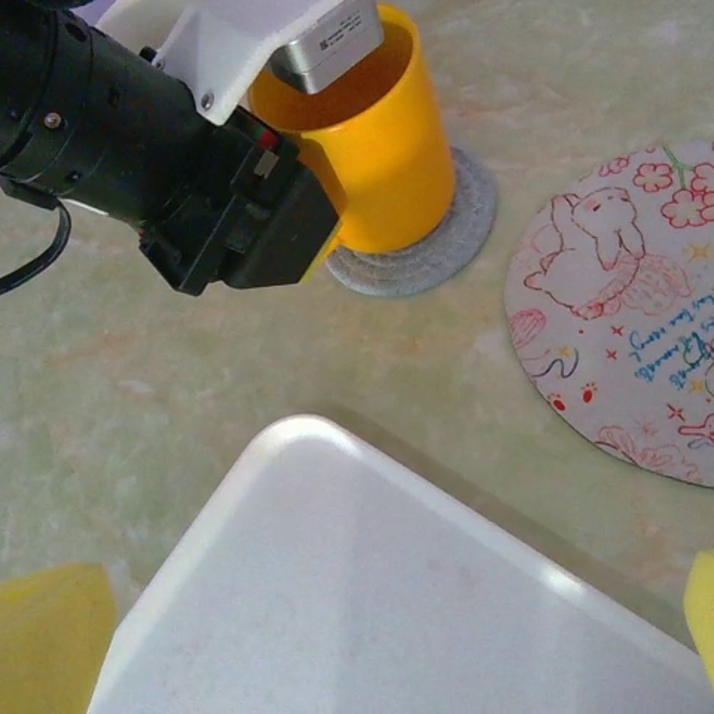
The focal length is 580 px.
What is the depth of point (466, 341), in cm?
29.4
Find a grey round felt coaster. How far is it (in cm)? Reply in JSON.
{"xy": [421, 262], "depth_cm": 31.7}
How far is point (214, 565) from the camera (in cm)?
28.3
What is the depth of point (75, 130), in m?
0.174
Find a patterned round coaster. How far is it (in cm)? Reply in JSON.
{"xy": [696, 313], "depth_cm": 26.0}
